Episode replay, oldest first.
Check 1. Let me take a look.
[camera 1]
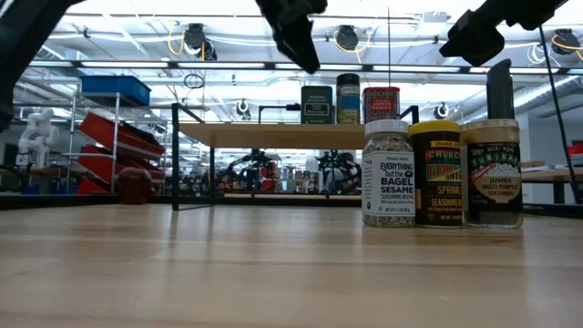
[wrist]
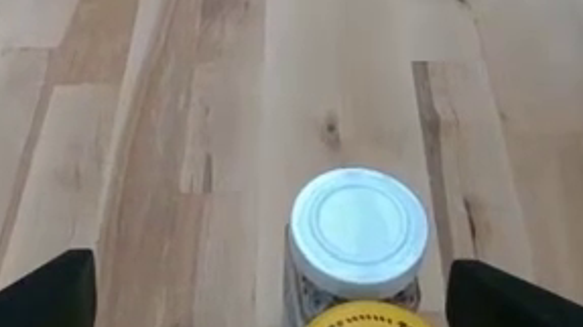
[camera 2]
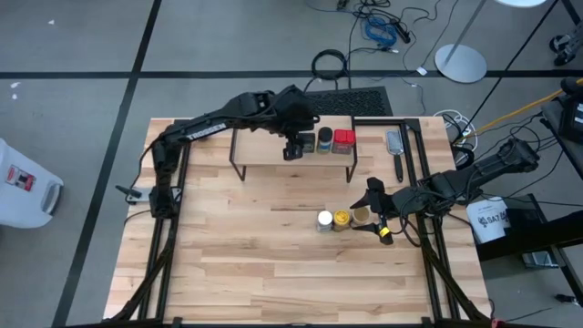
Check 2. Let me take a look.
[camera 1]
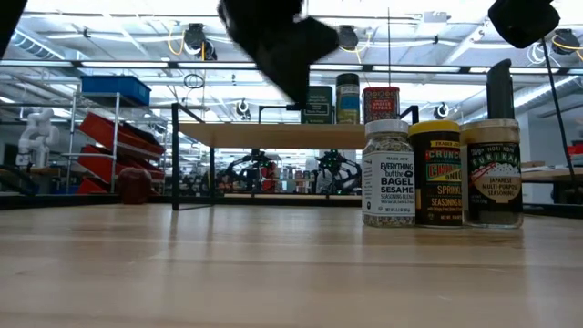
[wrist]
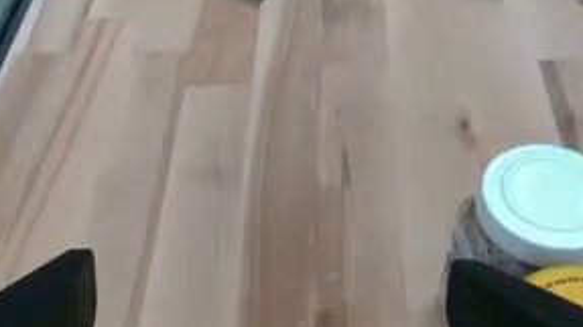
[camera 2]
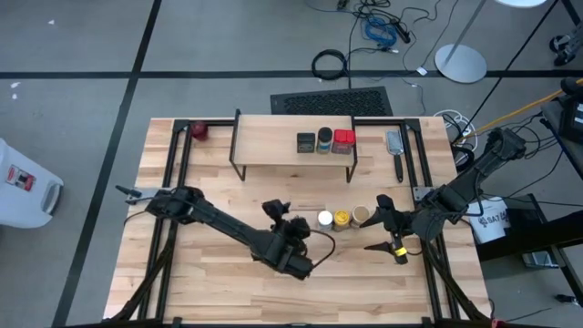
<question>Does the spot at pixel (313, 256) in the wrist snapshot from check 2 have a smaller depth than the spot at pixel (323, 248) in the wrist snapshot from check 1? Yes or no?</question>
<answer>no</answer>
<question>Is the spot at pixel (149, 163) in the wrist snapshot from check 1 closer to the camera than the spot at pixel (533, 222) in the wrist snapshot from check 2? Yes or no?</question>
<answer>no</answer>
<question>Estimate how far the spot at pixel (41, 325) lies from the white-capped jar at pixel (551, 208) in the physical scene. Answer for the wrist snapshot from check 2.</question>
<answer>0.193m</answer>
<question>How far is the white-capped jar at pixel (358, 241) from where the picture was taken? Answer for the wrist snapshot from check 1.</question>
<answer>0.215m</answer>
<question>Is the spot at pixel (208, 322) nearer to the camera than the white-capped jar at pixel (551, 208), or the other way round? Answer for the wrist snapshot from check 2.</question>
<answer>the white-capped jar at pixel (551, 208)</answer>
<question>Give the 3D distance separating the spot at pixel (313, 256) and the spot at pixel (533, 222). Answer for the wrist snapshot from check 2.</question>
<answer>0.141m</answer>
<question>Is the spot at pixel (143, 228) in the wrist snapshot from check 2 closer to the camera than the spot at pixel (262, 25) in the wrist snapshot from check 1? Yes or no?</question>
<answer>yes</answer>
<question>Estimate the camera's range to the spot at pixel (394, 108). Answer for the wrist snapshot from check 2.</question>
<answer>0.411m</answer>
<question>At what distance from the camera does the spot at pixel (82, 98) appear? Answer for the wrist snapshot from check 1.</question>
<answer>0.396m</answer>
